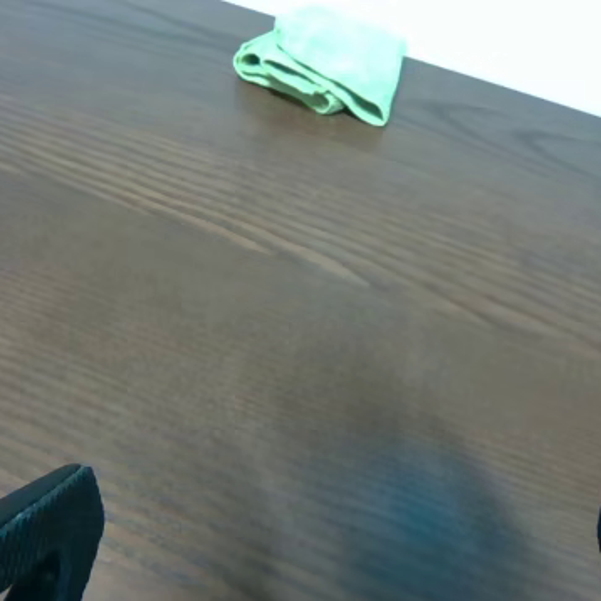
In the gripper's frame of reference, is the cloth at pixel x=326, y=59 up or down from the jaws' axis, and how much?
2.2in up
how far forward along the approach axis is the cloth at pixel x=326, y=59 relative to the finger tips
16.1in
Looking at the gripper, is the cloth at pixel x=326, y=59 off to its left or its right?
left
